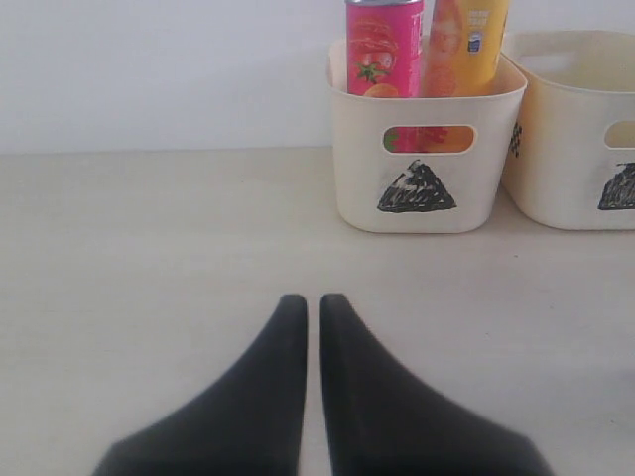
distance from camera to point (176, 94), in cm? 65.6 cm
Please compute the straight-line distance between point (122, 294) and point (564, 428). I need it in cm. 34.7 cm
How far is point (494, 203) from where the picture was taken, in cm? 54.2 cm
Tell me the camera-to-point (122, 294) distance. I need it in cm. 42.4 cm
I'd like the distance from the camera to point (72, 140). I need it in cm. 69.2 cm
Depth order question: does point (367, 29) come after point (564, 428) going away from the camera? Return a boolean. True
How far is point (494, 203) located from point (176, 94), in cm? 42.7 cm
